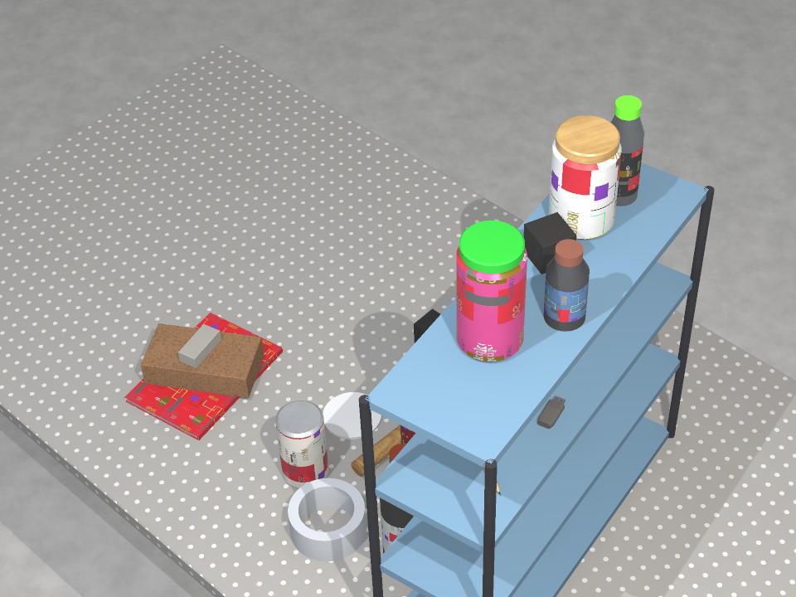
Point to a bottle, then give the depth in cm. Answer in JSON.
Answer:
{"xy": [628, 147], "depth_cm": 175.1}

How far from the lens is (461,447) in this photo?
1.567 m

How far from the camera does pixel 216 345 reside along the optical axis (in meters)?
2.249

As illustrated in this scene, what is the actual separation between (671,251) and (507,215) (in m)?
1.122

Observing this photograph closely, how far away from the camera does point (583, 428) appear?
1.784m

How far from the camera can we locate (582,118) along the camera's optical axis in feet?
5.667

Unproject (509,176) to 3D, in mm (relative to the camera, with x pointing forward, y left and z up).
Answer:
(3733, -276, 303)

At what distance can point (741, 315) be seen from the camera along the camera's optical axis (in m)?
3.382

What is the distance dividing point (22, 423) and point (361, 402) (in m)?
0.803

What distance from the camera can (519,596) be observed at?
1977 millimetres

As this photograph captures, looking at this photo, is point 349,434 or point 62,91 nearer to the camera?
point 349,434

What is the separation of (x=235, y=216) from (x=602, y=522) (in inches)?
33.41

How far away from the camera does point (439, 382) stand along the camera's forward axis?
1630 mm

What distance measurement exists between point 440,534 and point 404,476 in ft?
0.529

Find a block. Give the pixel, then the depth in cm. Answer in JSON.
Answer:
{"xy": [199, 346], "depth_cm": 221.9}

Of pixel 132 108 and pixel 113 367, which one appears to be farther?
pixel 132 108

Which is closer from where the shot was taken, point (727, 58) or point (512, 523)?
point (512, 523)

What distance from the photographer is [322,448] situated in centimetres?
208.2

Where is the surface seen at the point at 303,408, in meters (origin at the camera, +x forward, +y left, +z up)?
(2.069, 0.129, -0.151)
